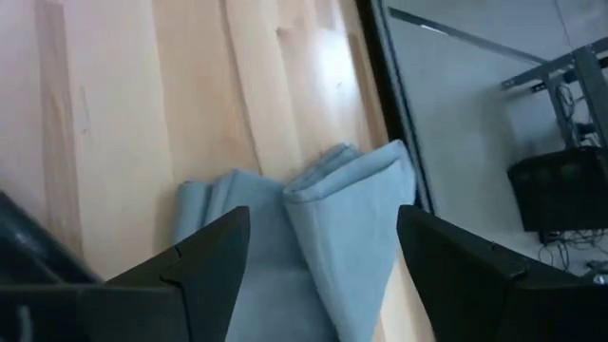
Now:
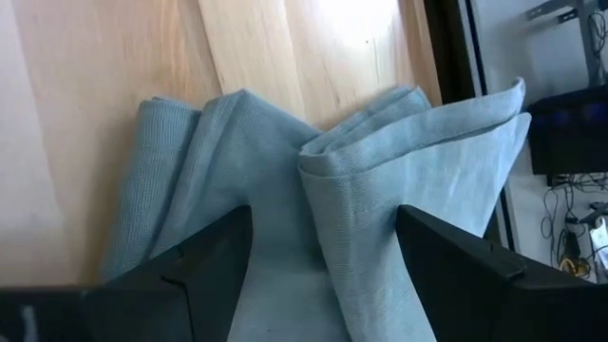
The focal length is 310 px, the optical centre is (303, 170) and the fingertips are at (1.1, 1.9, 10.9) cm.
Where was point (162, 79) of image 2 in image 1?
[226, 142]
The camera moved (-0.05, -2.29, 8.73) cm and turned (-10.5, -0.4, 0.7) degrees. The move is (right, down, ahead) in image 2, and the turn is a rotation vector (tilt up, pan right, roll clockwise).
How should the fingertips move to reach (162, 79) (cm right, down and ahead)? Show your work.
Same point in image 1: (226, 142)
Lens distortion: small
Without the rotation = (226, 142) rotated by (10.5, 0.4, -0.7) degrees = (225, 84)
Shift in x = 225 − 162 = 63 px
Pixels from centre = 225 − 303 = -78 px
Depth = (focal length × move right − pixels from centre × move ahead) / shift = (310 × (-0.05) − (-78) × 8.73) / 63 = (-15.5 − (-680.94)) / 63 = 665.44 / 63 = 10.6 cm
Right of the camera = (x − centre x) × depth / focal length = (162 − 303) × 10.6 / 310 = -4.8 cm
Down from the camera = (y − centre y) × depth / focal length = (79 − 170) × 10.6 / 310 = -3.1 cm
Offset = (right, down, depth) − fingertips = (-4.8, -3.1, 10.6) − (1.1, 1.9, 10.9) = (-5.9, -5.0, -0.3) cm
Is that point where the fingertips would close? no
